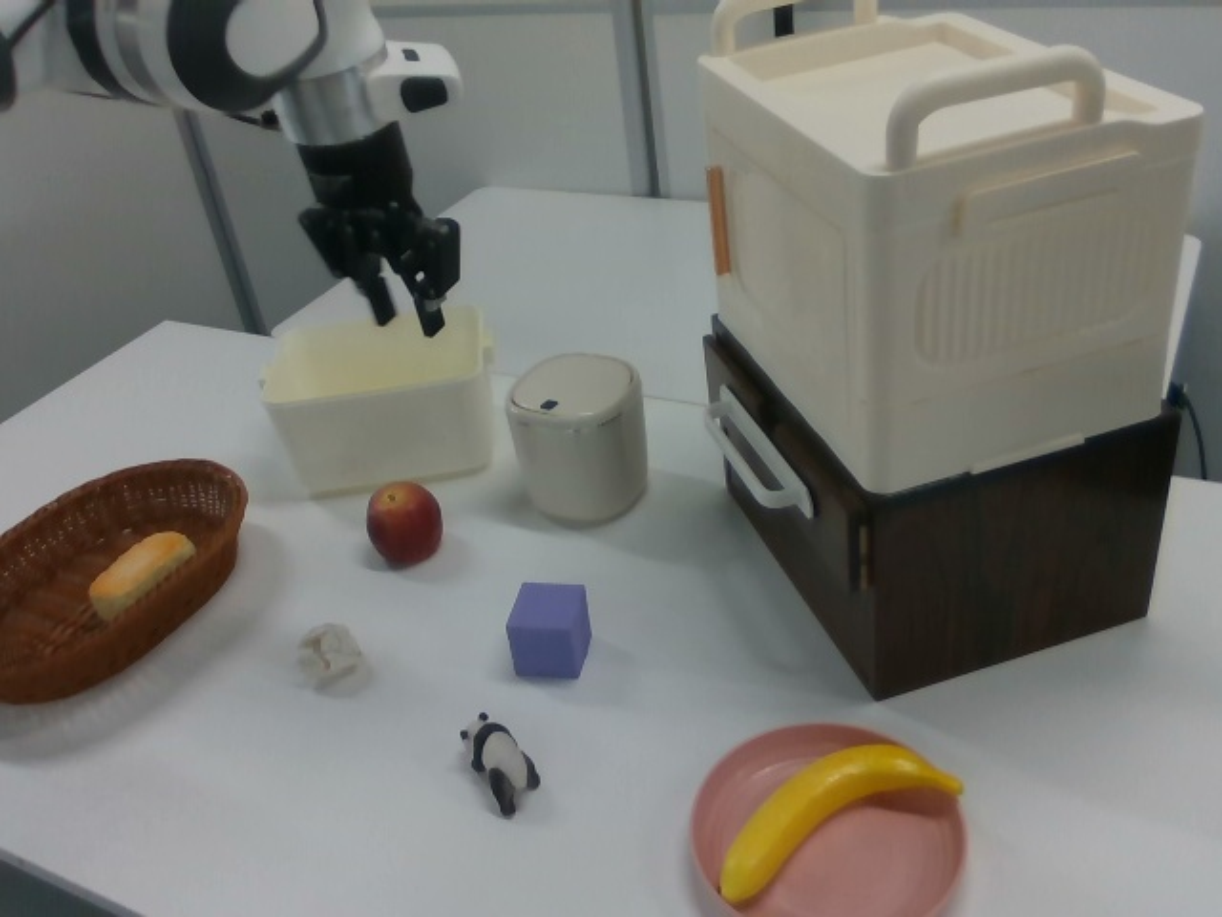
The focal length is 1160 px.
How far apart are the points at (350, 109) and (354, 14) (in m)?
0.061
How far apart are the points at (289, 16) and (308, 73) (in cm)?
6.6
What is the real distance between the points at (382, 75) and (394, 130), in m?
0.050
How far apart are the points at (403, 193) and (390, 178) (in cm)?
1.8
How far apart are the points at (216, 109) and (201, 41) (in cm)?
4.6
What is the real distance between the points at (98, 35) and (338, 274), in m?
0.272
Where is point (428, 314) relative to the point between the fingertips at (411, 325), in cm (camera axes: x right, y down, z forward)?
1.9, -0.5, -3.1
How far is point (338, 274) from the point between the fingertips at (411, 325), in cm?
7.0
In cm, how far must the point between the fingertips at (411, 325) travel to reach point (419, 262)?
7.2
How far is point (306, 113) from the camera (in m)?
0.779
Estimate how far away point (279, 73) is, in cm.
70.1
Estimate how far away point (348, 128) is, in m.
0.788
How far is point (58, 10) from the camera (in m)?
0.701
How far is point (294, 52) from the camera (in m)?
0.706
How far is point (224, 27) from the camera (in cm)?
66.4
